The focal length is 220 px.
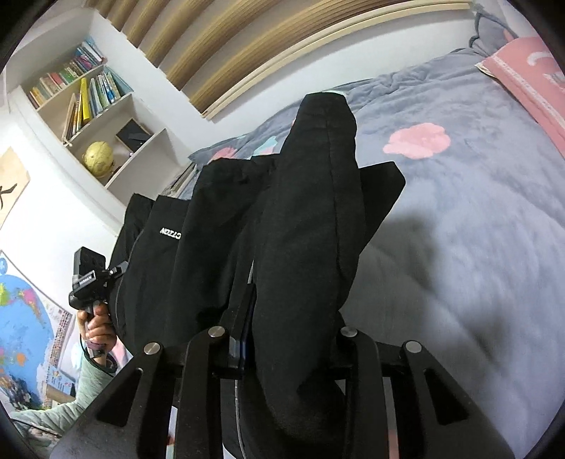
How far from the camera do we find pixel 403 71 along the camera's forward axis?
0.500 m

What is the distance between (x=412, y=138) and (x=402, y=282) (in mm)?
328

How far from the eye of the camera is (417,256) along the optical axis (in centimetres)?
23.7

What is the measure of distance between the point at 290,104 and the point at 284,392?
3.236ft

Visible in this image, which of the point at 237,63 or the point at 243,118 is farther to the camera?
the point at 243,118

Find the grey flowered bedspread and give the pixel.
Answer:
(476, 219)

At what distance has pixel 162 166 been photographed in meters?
1.229

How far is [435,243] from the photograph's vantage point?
23.1cm

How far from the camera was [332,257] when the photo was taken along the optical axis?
0.091m

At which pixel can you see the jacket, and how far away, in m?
(310, 212), 0.106 m

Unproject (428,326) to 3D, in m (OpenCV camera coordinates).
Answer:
(0.157, 0.097, 0.176)

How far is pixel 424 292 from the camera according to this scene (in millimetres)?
202

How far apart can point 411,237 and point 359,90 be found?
0.617 m

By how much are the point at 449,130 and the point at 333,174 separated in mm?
418

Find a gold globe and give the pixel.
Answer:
(99,159)

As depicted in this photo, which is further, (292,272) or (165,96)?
(165,96)

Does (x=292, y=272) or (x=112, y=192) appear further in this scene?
(x=112, y=192)

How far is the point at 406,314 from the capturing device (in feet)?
0.655

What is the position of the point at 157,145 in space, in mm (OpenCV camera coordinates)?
(-818, -593, 1185)

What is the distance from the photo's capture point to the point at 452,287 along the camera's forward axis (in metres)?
0.185
